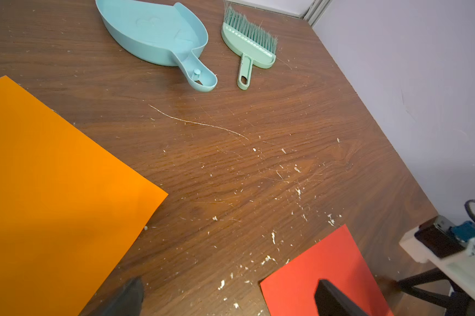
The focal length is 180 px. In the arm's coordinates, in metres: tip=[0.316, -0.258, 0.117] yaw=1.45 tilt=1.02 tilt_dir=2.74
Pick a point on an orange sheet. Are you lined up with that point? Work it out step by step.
Orange sheet: pixel (34, 185)
Spot straight below the gripper: (183, 282)
Offset right in the picture ≈ -0.134 m
Offset up in the picture ≈ 0.069 m
Picture right, in the arm's axes = (cos(yaw), sin(yaw)) = (cos(1.45), sin(1.45)) = (0.121, 0.993)
Picture up, in the arm's axes = (-sin(yaw), cos(yaw)) = (-0.993, 0.121)
Move = offset right * picture right + offset up * picture up = -0.134 * (0.121, 0.993) + 0.069 * (-0.993, 0.121) = (-0.085, -0.125) m
Target = tip + move = (0.316, -0.258) + (-0.085, -0.125) = (0.231, -0.383) m
Distance to move = sqrt((-0.085)^2 + (-0.125)^2) = 0.151 m
Lined up (within 0.02 m)? 0.151 >= 0.02, so no
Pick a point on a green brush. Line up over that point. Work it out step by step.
Green brush: pixel (249, 43)
Spot straight below the gripper: (183, 282)
Offset right in the picture ≈ 0.081 m
Offset up in the picture ≈ 0.387 m
Picture right, in the arm's axes = (cos(yaw), sin(yaw)) = (cos(1.45), sin(1.45)) = (0.121, 0.993)
Picture up, in the arm's axes = (-sin(yaw), cos(yaw)) = (-0.993, 0.121)
Move = offset right * picture right + offset up * picture up = 0.081 * (0.121, 0.993) + 0.387 * (-0.993, 0.121) = (-0.374, 0.127) m
Target = tip + move = (0.316, -0.258) + (-0.374, 0.127) = (-0.058, -0.131) m
Distance to move = sqrt((-0.374)^2 + 0.127^2) = 0.395 m
Already lined up (within 0.02 m)? 0.395 >= 0.02, so no
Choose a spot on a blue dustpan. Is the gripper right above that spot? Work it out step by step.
Blue dustpan: pixel (159, 30)
Spot straight below the gripper: (183, 282)
Offset right in the picture ≈ -0.074 m
Offset up in the picture ≈ 0.313 m
Picture right, in the arm's axes = (cos(yaw), sin(yaw)) = (cos(1.45), sin(1.45)) = (0.121, 0.993)
Picture up, in the arm's axes = (-sin(yaw), cos(yaw)) = (-0.993, 0.121)
Move = offset right * picture right + offset up * picture up = -0.074 * (0.121, 0.993) + 0.313 * (-0.993, 0.121) = (-0.320, -0.036) m
Target = tip + move = (0.316, -0.258) + (-0.320, -0.036) = (-0.004, -0.294) m
Distance to move = sqrt((-0.320)^2 + (-0.036)^2) = 0.322 m
Lined up (within 0.02 m)? 0.322 >= 0.02, so no
